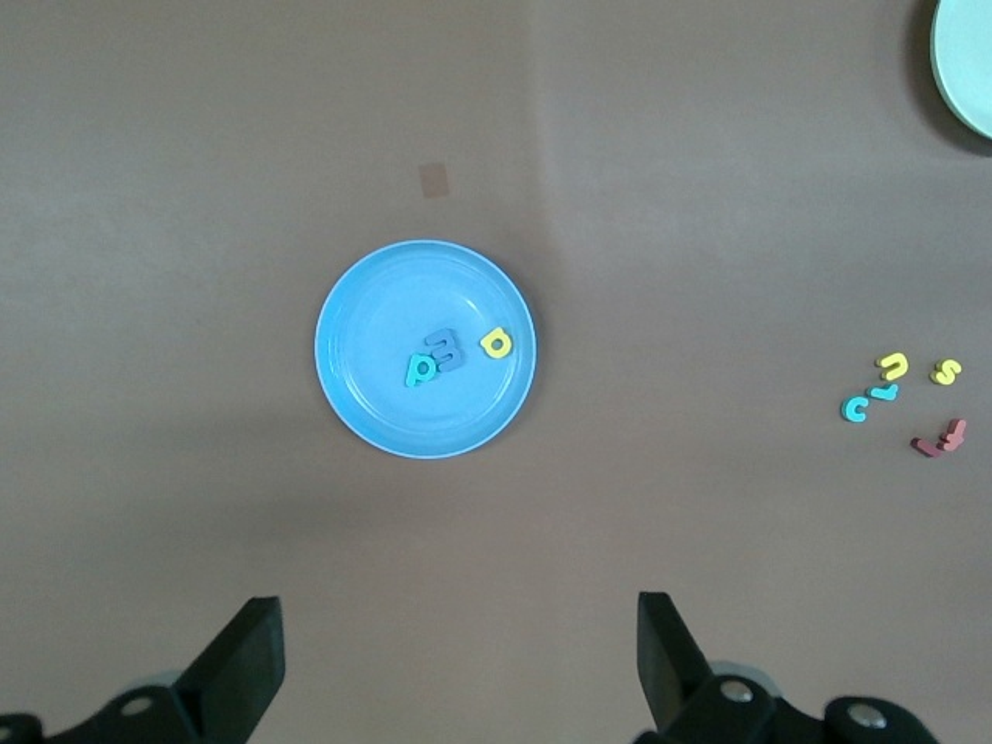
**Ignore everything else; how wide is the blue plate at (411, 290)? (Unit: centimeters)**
Looks like 19.8 centimeters.

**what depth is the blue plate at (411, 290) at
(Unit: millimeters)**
The camera is 551 millimeters from the blue plate at (411, 290).

